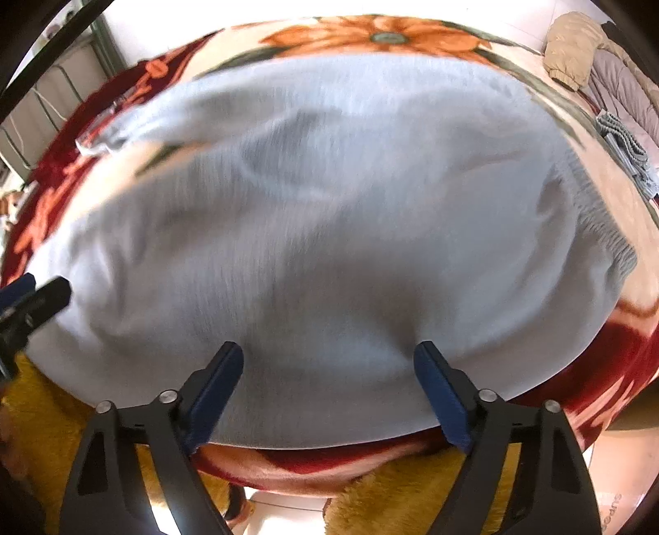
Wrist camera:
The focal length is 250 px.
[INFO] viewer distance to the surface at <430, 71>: 17.6 centimeters
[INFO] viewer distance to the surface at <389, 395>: 11.0 centimeters
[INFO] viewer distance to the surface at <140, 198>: 14.7 centimeters
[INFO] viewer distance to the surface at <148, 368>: 11.7 centimeters
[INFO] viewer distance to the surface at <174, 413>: 6.1 centimeters
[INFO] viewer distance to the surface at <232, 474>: 11.2 centimeters
